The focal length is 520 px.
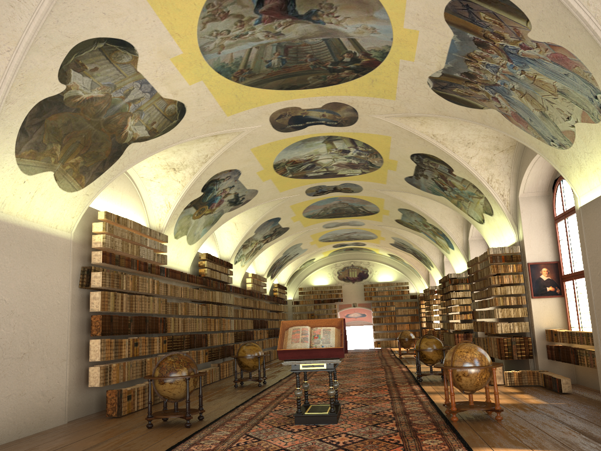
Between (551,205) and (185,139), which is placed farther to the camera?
(551,205)

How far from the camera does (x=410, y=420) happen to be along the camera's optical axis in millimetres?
9751

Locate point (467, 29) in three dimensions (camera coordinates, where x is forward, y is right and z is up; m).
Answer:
(9.02, 2.89, 3.58)

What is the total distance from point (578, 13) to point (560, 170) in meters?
4.25

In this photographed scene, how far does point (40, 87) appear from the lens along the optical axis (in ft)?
29.4

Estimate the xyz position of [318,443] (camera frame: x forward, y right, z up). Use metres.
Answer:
(8.18, 0.28, -3.26)

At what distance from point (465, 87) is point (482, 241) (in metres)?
13.0

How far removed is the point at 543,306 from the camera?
47.4 ft

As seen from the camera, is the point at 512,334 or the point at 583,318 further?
the point at 512,334

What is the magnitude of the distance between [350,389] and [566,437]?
7427mm

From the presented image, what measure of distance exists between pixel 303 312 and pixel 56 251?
30.7 m

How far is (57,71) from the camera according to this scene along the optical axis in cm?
896

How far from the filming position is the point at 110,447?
342 inches

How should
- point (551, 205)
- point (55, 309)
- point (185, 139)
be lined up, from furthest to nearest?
point (551, 205), point (185, 139), point (55, 309)

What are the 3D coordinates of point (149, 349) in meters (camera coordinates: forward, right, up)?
(14.42, -4.17, -3.14)

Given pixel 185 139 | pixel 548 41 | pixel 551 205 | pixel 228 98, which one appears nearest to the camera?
pixel 548 41

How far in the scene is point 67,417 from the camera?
11470 millimetres

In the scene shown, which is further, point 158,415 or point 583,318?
point 583,318

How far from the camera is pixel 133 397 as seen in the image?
40.4 ft

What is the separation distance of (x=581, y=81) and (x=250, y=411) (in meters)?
9.10

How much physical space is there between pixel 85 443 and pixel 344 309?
32.4 metres

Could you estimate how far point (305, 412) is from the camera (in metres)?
10.0

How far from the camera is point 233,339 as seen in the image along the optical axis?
23.3 m
